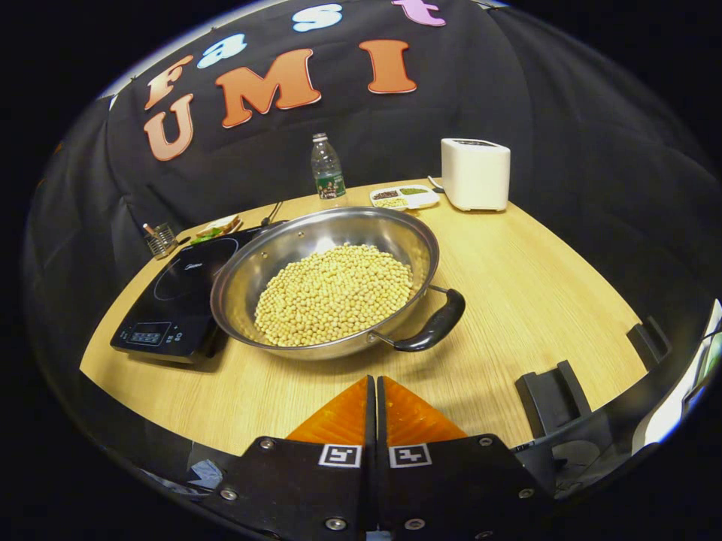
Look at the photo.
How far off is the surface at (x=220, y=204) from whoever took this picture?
~0.751 m.
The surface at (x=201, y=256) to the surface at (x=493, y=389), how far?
~0.495 m.
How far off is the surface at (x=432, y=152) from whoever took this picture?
~0.678 m.
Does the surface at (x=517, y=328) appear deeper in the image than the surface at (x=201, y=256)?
No.
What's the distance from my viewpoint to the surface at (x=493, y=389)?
~0.156 m.
